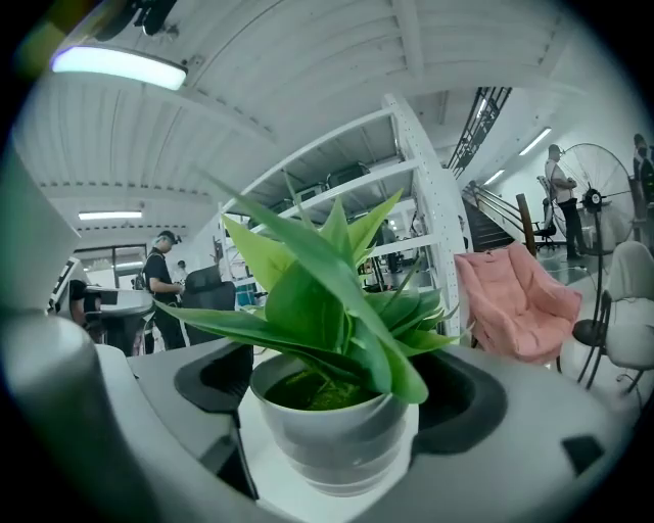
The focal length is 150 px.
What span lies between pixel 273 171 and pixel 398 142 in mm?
1102

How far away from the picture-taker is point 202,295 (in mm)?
962

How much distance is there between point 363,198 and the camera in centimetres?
116.4

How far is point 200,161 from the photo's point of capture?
1.701 meters

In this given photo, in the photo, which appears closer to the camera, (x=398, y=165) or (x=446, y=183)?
(x=398, y=165)

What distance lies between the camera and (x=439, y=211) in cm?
68.4

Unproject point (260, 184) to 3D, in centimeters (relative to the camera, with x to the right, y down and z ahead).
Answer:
(-67.4, -74.4, 129.3)

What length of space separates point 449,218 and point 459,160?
5.803 m

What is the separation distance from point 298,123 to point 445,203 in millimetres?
1997

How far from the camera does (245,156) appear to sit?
6.481 ft

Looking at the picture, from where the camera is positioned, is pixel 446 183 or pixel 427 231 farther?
pixel 427 231

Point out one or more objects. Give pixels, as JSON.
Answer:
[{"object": "small white pot", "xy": [332, 434]}]

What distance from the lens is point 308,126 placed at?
5.469ft

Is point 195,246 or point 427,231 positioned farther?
point 195,246

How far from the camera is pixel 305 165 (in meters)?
1.209

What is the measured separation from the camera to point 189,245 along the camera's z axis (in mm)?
3674

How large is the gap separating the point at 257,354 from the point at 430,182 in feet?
3.528

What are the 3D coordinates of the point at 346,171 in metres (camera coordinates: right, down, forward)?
(0.110, -0.657, 1.005)
